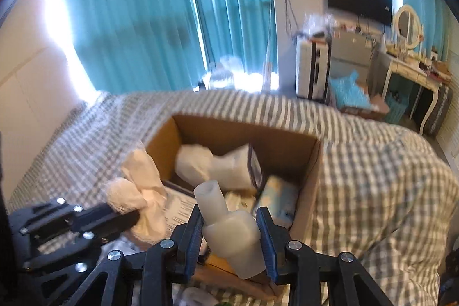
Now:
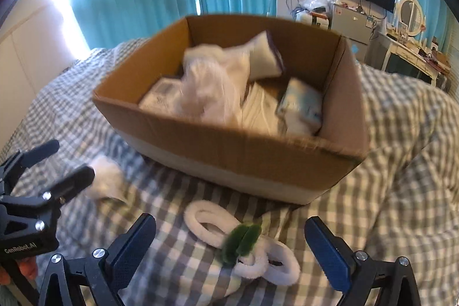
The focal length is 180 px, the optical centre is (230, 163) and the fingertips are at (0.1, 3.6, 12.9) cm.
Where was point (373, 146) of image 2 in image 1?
[341, 232]
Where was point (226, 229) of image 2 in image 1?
out of view
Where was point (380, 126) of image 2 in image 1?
[351, 215]
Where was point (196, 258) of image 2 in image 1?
out of view
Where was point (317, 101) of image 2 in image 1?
[291, 197]
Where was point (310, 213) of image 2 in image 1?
[268, 304]
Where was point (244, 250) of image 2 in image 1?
out of view
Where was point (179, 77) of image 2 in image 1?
[172, 184]
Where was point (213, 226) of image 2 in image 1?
[201, 303]
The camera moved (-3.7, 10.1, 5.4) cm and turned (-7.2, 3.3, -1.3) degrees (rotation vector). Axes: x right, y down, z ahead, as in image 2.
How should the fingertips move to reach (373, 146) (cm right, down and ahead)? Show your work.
Match in image 1: (341, 232)
Lens distortion: too large to triangulate
Depth by eye ≈ 17.6 cm
Right of the camera ≈ 18.3 cm
Down from the camera ≈ -2.3 cm
From the fingertips = (right, down, depth) - fingertips = (18.3, -2.3, 17.6) - (0.1, 3.6, 12.9) = (18.2, -5.9, 4.7) cm
Would closing now pinch that exact spot? no
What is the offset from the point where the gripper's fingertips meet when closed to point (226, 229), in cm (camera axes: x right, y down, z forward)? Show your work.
Match in image 1: out of view, so can't triangulate
Depth by eye ≈ 13.5 cm
Right of the camera = (x - centre x) * depth / focal length = (226 - 230) * 13.5 / 180 = -0.3 cm
Down from the camera = (y - centre y) * depth / focal length = (229 - 163) * 13.5 / 180 = 5.0 cm
From the fingertips = (right, down, depth) - fingertips = (-0.3, 5.0, 13.5) - (0.1, 3.6, 12.9) = (-0.4, 1.4, 0.6) cm
Would closing now pinch that exact spot? maybe
